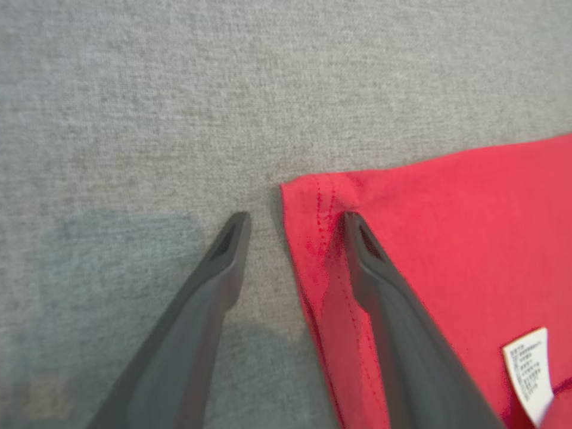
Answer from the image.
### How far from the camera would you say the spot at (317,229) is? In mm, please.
95

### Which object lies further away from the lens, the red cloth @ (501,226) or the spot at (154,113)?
red cloth @ (501,226)

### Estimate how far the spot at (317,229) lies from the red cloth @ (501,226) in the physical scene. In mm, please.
90

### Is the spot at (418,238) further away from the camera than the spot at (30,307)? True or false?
True.

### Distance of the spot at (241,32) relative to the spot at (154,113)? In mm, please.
38

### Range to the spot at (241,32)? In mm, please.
88

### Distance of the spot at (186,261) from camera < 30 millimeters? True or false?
False.

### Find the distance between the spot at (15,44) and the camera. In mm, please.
69

